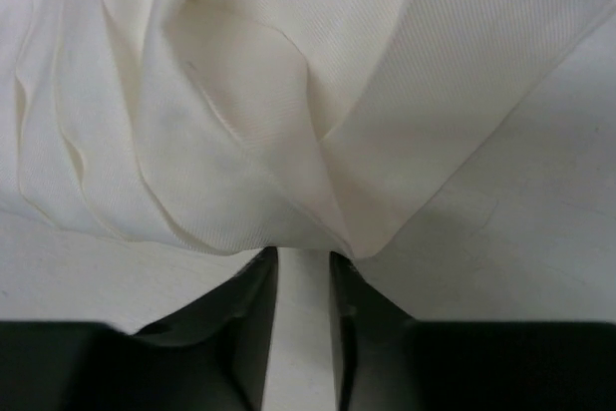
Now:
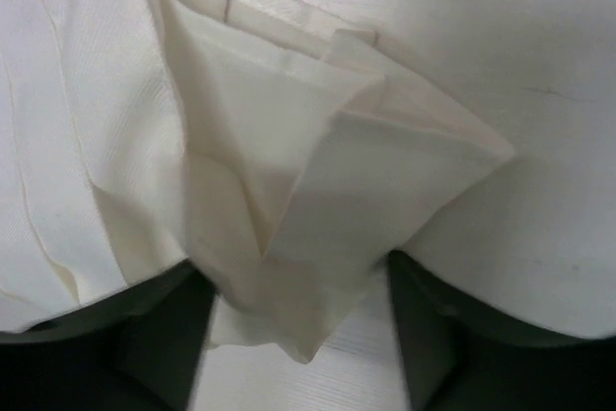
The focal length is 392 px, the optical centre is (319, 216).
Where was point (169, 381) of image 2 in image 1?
on the gripper
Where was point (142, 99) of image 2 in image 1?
out of view
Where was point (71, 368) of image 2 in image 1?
on the gripper
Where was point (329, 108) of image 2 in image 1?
out of view
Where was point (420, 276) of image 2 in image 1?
on the gripper
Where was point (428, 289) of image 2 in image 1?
on the gripper
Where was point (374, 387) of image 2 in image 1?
out of view
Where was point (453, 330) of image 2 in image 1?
on the gripper
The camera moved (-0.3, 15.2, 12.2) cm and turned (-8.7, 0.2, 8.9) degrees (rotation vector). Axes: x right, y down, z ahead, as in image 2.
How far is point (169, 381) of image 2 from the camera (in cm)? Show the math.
In image 1: it moves with the camera, so can't triangulate
Depth ≈ 10.0 cm
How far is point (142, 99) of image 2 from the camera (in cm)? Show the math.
In image 1: out of view, so can't triangulate
Depth ≈ 10.1 cm
